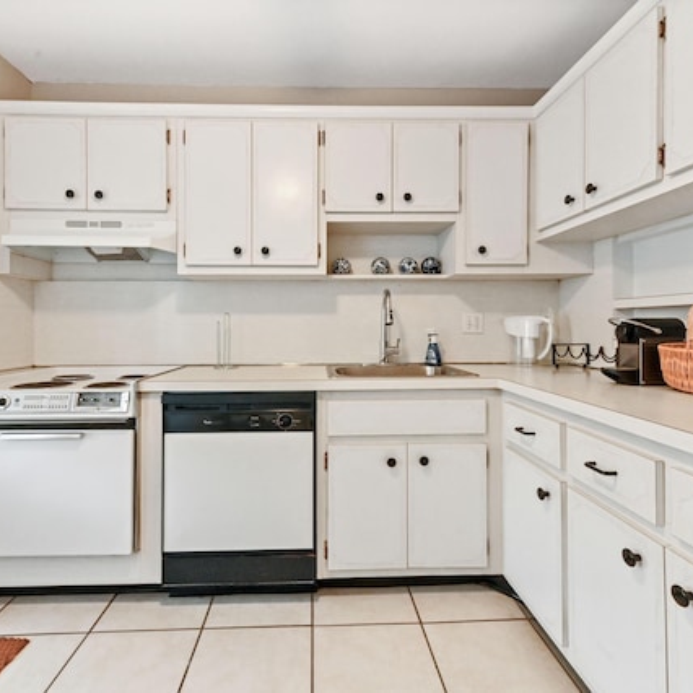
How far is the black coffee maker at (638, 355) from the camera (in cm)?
168.7
